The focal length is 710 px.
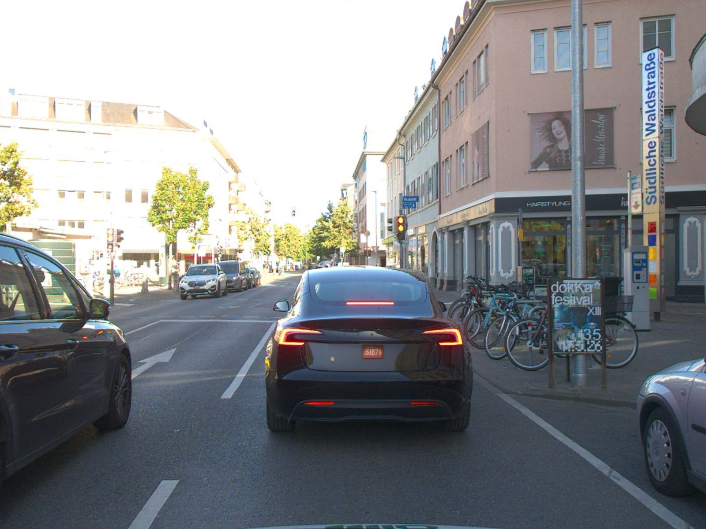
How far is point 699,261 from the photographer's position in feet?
83.0

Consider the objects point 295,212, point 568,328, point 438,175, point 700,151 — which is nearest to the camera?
point 568,328

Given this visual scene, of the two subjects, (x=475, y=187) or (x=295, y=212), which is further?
(x=295, y=212)

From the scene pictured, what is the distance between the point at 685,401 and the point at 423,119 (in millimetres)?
42003

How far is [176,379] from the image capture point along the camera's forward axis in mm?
9312

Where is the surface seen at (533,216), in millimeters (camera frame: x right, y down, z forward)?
(6871, -1734, 27241)

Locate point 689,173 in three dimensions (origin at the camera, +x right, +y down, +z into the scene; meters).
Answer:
(11.92, -3.10, 25.40)

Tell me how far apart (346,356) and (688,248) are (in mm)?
23096

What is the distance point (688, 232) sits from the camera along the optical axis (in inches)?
998

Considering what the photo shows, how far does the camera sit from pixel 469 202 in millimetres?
32504

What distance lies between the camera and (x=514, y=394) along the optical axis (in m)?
8.41

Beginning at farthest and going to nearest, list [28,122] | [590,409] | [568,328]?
[28,122], [568,328], [590,409]

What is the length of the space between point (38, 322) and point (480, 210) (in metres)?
26.4

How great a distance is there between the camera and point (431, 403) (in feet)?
18.7

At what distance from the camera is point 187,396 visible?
26.8ft

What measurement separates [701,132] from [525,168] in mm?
14255

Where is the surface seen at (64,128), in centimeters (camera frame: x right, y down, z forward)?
(-3172, -1428, 7792)

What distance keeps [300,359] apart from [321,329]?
0.94ft

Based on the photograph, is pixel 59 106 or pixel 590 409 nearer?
pixel 590 409

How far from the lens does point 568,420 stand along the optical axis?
697 centimetres

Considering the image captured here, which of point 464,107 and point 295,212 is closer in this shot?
point 464,107

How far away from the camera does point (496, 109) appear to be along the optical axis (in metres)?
27.5

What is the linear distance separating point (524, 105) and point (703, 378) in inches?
945
